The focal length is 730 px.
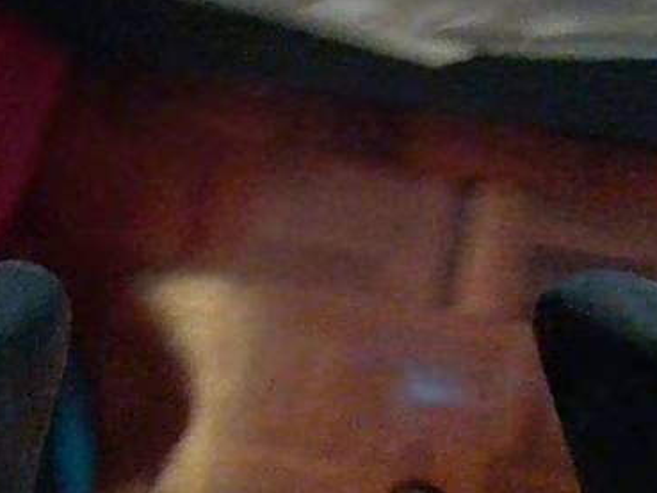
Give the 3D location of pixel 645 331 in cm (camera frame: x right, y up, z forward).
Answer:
(3.4, -0.9, 8.1)

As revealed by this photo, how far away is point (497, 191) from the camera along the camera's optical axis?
2.219 feet

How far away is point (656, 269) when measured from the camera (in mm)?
668

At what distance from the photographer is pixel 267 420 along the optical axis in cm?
66.2

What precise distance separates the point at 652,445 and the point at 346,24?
415 mm

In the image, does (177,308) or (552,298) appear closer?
(552,298)

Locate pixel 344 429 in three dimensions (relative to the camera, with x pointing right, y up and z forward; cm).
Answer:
(1.5, -16.9, 66.0)

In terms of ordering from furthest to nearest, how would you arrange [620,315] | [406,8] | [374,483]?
1. [374,483]
2. [406,8]
3. [620,315]

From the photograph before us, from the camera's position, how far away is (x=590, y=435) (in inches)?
3.54

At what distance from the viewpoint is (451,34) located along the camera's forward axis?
450 mm

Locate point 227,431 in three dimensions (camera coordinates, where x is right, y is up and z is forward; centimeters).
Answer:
(-9.5, -17.4, 66.3)

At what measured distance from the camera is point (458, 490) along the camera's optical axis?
65.2 cm

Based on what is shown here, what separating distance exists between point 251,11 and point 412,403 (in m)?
0.371

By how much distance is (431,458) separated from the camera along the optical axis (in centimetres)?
65.5

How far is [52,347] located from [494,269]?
611 mm

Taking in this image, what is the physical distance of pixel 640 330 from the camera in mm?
82

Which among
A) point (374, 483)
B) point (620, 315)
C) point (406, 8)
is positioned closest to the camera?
point (620, 315)

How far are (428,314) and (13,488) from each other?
1.993 ft

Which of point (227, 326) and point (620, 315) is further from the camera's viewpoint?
point (227, 326)

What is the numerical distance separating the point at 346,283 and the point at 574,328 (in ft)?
1.903

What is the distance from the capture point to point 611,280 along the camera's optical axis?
9.5 centimetres

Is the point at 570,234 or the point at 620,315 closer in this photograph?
the point at 620,315

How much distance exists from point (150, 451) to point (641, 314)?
25.29 inches
